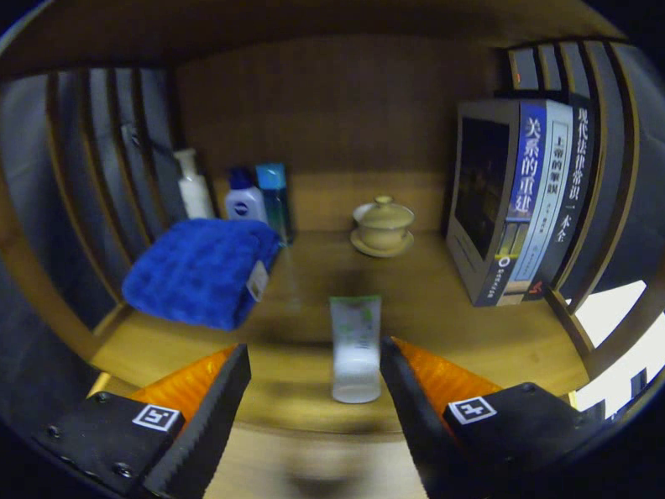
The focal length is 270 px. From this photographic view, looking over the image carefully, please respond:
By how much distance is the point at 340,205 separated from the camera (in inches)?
20.01

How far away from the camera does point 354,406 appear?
0.22 metres

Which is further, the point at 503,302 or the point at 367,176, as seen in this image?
the point at 367,176

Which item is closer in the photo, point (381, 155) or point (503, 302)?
point (503, 302)

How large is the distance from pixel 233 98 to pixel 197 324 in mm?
424

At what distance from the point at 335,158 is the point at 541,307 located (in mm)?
426

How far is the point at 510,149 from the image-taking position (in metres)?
0.22

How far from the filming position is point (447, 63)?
31.8cm

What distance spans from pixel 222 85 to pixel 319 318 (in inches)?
18.37

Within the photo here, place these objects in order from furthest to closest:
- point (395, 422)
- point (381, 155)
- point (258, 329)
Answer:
point (381, 155) → point (258, 329) → point (395, 422)

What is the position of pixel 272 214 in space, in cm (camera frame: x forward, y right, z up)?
(46.1, -10.3, 6.8)

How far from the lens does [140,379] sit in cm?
22.6

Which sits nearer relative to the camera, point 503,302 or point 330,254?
point 503,302

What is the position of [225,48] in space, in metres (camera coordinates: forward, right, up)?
(0.309, -0.170, 0.381)

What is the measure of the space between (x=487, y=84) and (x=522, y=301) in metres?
0.40

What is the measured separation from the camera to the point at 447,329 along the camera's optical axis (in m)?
0.29

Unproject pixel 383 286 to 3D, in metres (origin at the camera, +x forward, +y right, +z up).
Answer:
(0.379, 0.071, -0.059)

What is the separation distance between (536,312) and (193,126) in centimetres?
66.5

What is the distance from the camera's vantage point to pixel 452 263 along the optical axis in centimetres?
40.7

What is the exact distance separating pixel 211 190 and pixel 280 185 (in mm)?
174

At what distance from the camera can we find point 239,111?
40.8cm

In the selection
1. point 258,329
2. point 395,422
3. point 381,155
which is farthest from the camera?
point 381,155

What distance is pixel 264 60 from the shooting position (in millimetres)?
344
